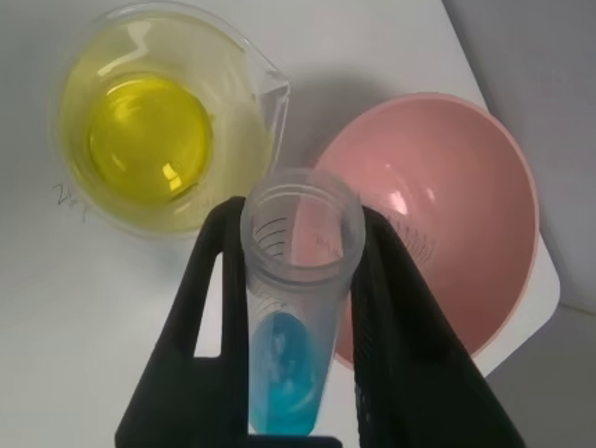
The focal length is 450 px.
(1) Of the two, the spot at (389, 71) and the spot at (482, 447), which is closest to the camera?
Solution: The spot at (482, 447).
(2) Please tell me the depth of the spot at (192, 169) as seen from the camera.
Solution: 0.256 m.
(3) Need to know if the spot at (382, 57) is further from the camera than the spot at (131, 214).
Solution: Yep.
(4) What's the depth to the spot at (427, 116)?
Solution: 0.247 m.
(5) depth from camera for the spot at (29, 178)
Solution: 0.228 m.
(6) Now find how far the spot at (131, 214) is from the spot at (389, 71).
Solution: 0.188 m.
